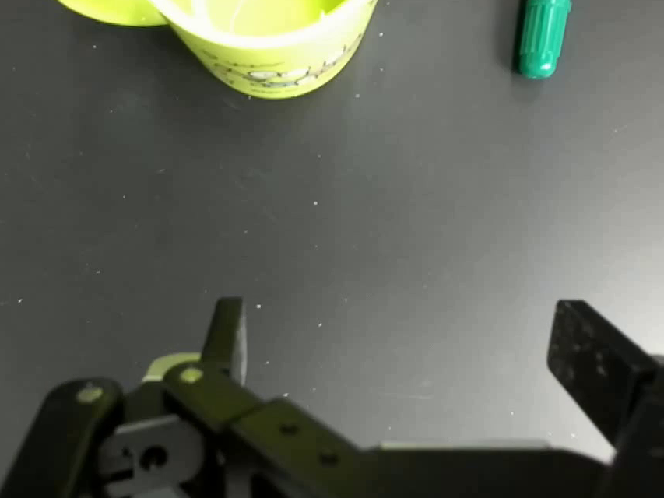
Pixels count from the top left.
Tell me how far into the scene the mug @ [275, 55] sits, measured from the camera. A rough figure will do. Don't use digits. nineteen centimetres
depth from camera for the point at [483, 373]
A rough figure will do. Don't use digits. twenty-eight centimetres
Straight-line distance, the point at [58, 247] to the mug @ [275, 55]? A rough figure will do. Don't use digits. fifteen centimetres
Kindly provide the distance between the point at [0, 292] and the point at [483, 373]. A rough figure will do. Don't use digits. twenty-four centimetres
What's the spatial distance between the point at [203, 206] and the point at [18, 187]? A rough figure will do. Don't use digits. nine centimetres
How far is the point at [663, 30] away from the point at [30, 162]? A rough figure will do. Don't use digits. thirty centimetres
